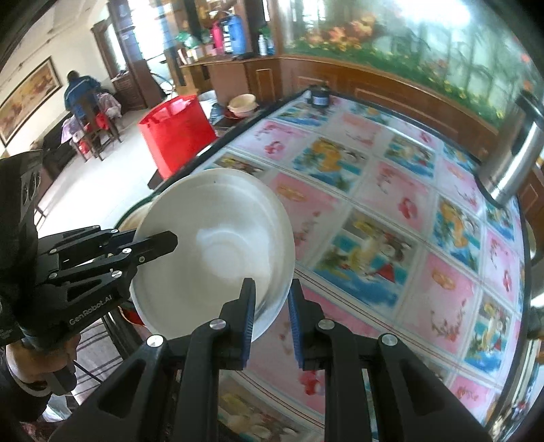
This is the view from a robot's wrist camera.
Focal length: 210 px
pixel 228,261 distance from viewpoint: 17 cm
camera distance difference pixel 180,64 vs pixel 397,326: 115 cm
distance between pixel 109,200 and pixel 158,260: 204 cm
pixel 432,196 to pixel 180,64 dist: 214 cm
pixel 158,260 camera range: 16 cm
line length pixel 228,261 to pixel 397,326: 23 cm
